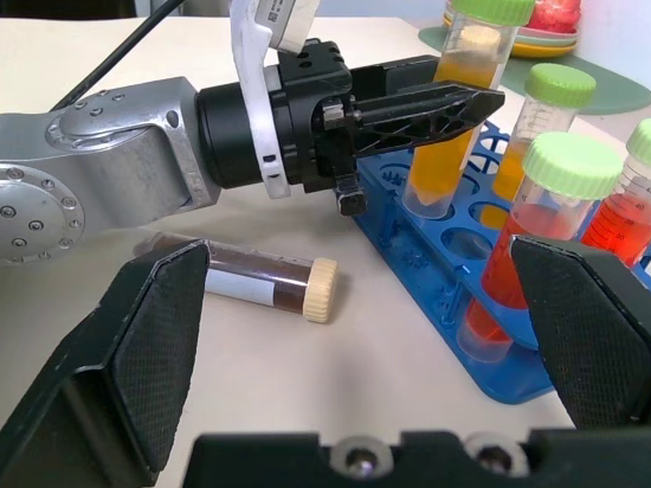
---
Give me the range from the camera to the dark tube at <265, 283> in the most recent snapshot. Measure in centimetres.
23.3
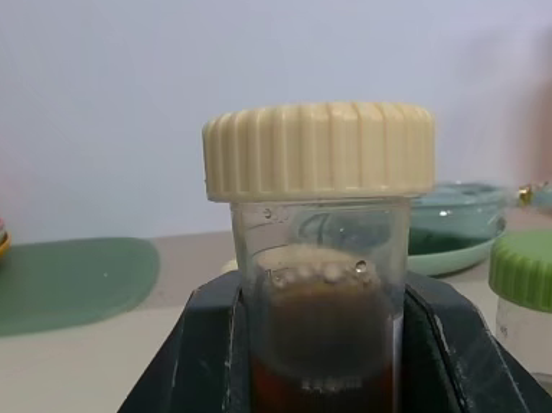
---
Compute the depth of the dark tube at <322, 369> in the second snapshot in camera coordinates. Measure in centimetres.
7.8
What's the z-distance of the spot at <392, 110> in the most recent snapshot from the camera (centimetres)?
7.5
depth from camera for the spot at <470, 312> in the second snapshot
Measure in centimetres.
7.6
